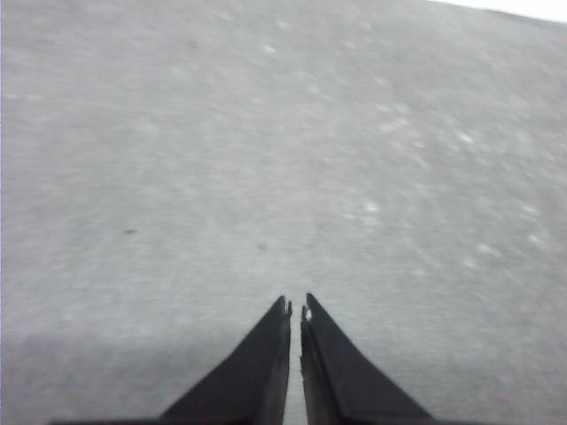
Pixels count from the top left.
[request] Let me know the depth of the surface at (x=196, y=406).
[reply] approximately 2.8 in
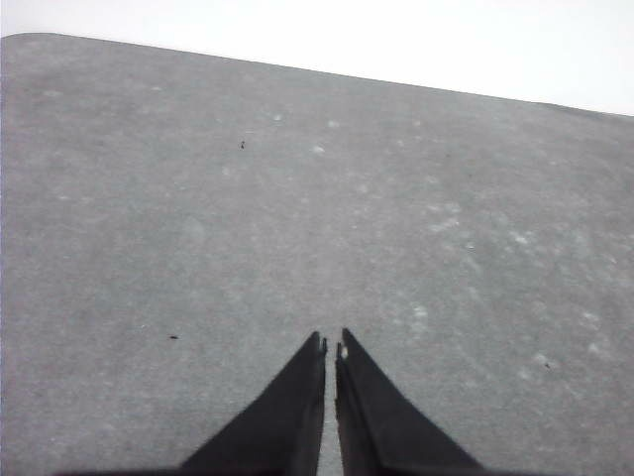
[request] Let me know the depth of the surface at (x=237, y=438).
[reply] approximately 3.0 in
